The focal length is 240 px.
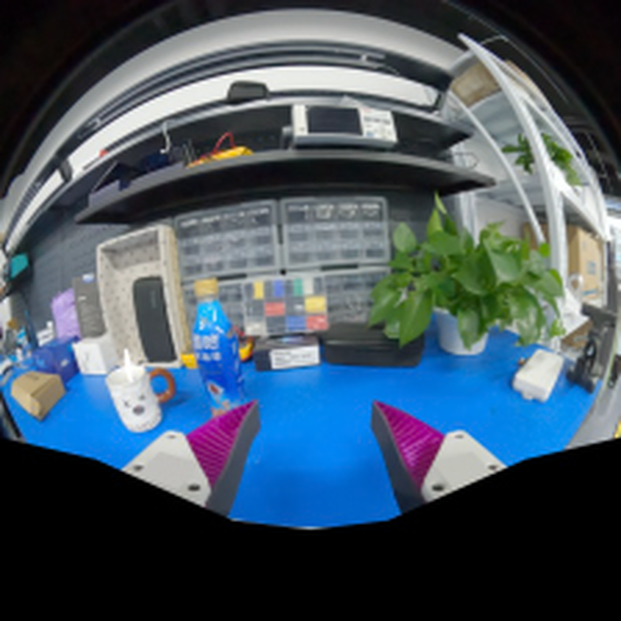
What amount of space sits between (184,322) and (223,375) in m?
0.363

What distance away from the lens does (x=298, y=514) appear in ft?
0.584

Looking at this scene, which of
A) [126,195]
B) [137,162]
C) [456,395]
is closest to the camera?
[456,395]

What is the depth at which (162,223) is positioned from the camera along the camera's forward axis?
0.545 metres

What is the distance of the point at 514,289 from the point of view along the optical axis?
1.080ft

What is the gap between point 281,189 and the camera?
0.675m

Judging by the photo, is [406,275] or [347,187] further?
[347,187]

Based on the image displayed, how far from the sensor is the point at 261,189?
25.99 inches

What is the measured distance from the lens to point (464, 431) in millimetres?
258

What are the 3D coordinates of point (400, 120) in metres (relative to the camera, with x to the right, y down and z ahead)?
(0.269, -0.572, 0.524)

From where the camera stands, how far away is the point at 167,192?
48.4 centimetres

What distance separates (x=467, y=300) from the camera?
0.356m

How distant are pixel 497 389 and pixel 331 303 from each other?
1.497 feet

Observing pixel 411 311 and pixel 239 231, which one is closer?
pixel 411 311

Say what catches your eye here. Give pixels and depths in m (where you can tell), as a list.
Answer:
- white-framed box (140, 286): 0.481 m
- white cup (134, 397): 0.270 m
- blue table (334, 417): 0.345 m
- green potted plant (478, 278): 0.318 m
- clear water bottle (214, 342)

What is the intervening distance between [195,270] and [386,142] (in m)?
0.553

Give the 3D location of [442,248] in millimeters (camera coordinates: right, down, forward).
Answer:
(238, -112, 388)

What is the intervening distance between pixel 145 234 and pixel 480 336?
74.2 centimetres
